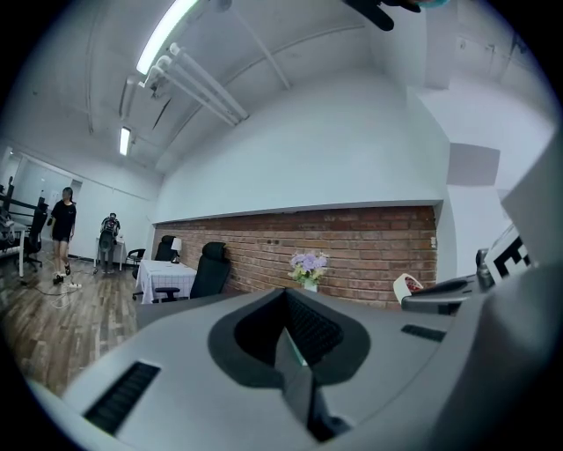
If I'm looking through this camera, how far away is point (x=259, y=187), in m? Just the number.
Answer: 1.007
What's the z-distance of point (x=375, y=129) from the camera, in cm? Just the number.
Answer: 64.4
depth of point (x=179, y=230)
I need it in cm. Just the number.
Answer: 196.8
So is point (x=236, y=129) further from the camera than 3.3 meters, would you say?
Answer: No.
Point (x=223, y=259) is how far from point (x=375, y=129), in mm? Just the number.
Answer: 1541
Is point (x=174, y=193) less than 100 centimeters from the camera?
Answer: No.
